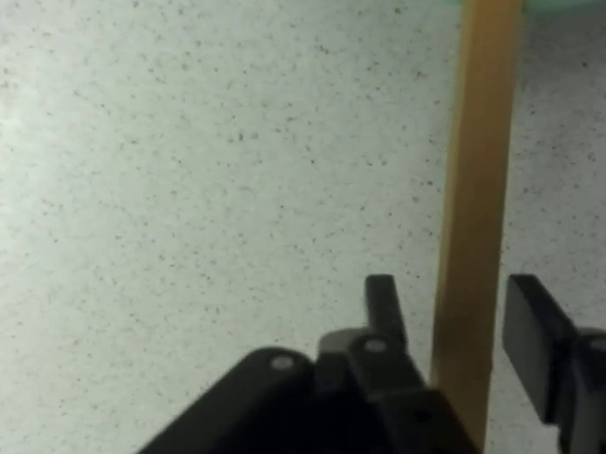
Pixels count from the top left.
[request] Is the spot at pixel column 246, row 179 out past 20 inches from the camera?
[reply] No
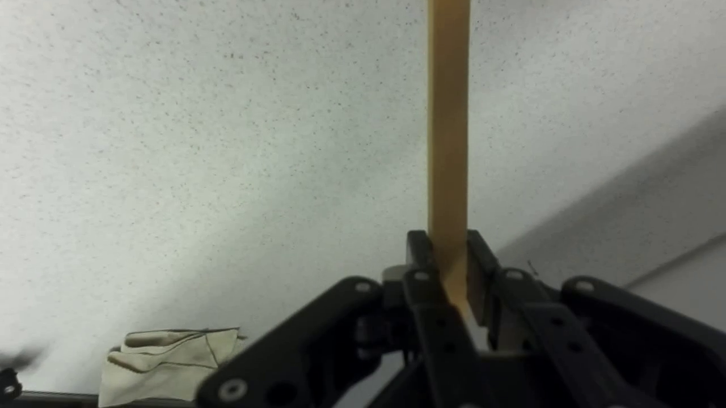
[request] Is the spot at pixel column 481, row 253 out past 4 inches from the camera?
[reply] Yes
